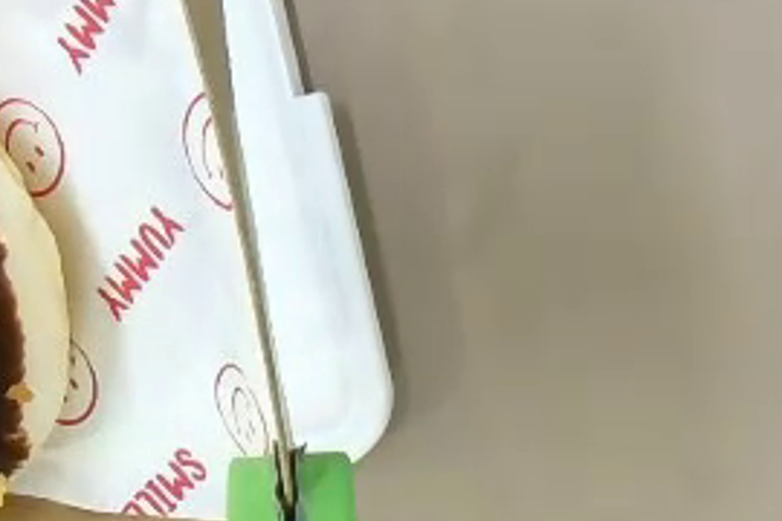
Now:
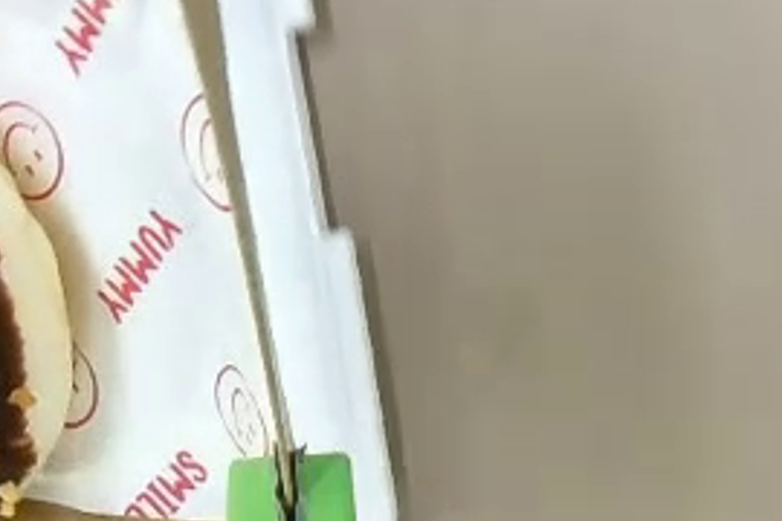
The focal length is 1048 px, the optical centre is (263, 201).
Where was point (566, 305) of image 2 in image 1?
[554, 156]
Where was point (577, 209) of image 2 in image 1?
[560, 55]
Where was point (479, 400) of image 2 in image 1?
[471, 263]
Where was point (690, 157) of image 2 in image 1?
out of view
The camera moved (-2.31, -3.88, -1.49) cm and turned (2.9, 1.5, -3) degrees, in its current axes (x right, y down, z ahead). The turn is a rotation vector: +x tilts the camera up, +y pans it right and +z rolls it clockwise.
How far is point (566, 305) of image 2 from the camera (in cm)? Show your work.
In image 1: (554, 156)
Lens distortion: too large to triangulate
Depth ≈ 47.3 cm
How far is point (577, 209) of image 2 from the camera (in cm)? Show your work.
In image 1: (560, 55)
Lens distortion: too large to triangulate
Depth ≈ 46.7 cm
